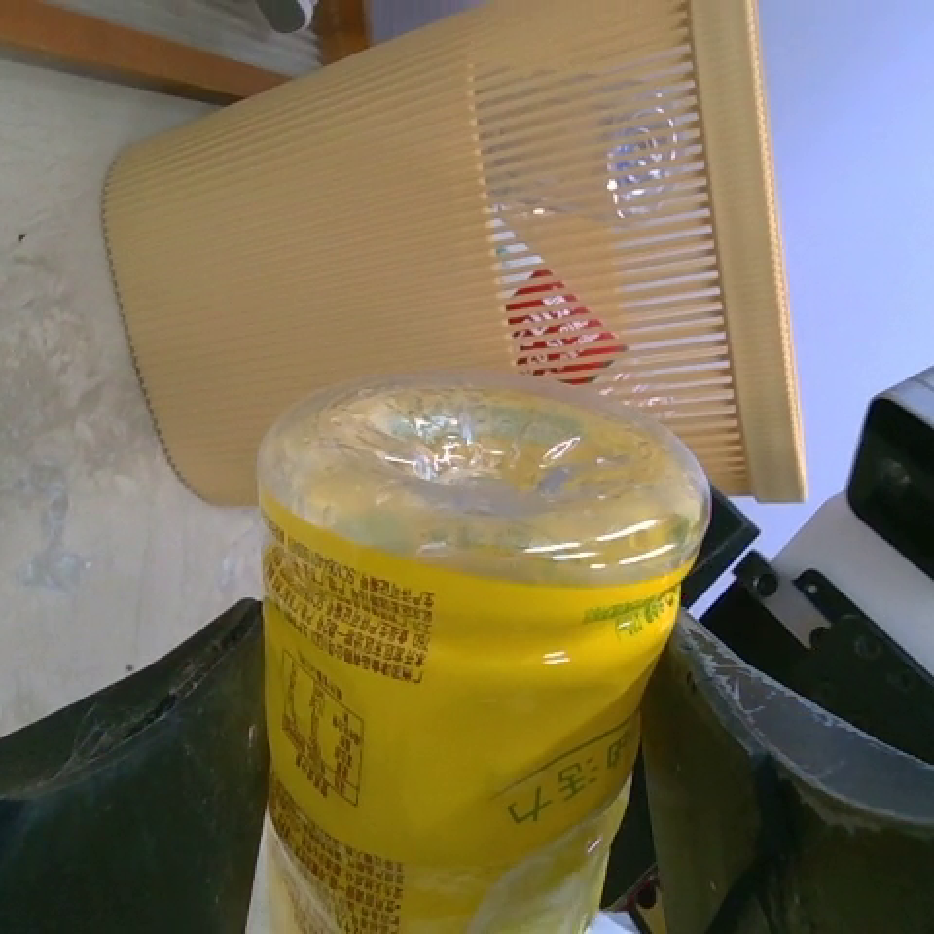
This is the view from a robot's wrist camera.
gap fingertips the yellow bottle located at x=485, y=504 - 43 millimeters
